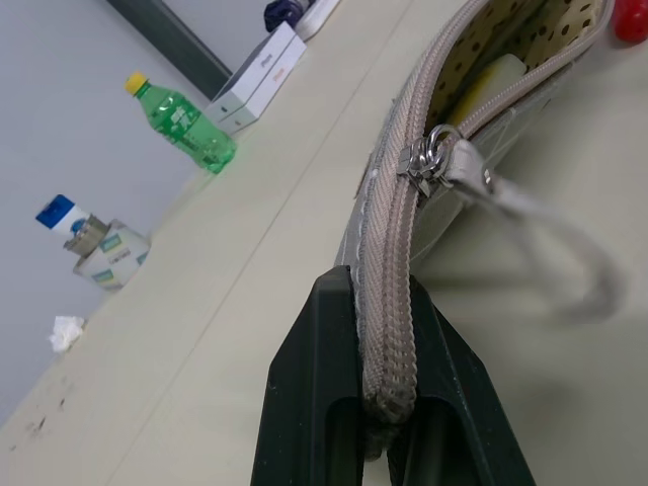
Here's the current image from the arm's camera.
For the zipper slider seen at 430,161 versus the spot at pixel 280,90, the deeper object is the spot at pixel 280,90.
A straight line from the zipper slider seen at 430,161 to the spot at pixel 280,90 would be 55.8cm long.
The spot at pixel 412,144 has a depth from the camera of 8.0cm.
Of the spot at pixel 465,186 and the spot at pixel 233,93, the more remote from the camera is the spot at pixel 233,93.
